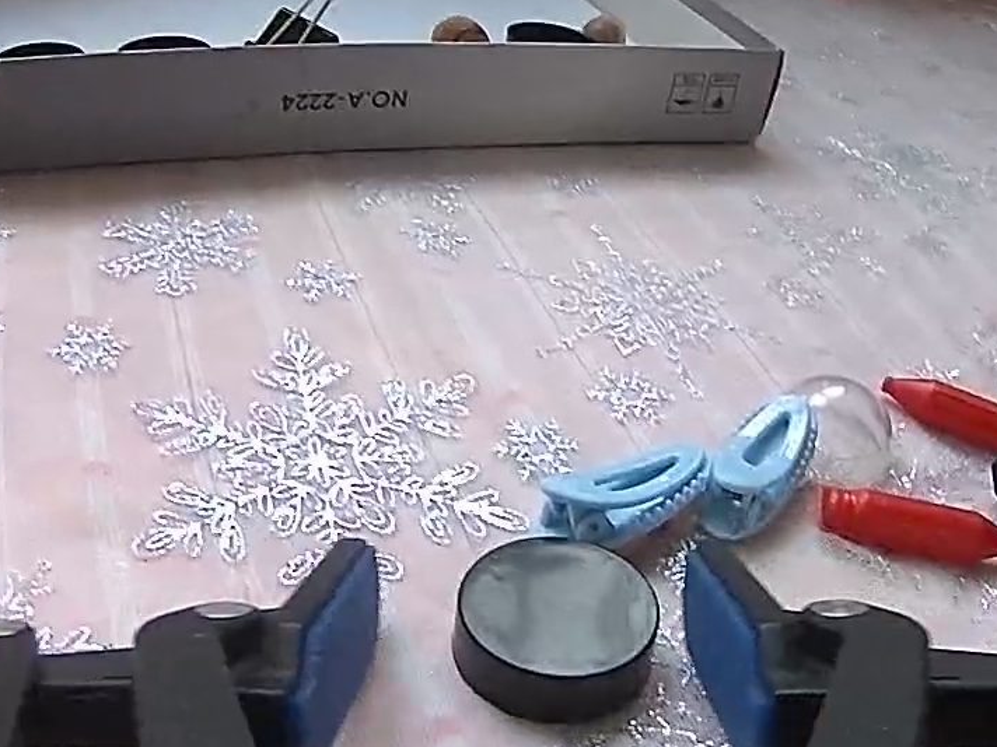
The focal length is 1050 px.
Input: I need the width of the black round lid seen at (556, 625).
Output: 3.1 centimeters
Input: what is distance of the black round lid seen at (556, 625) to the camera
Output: 16.2 centimeters
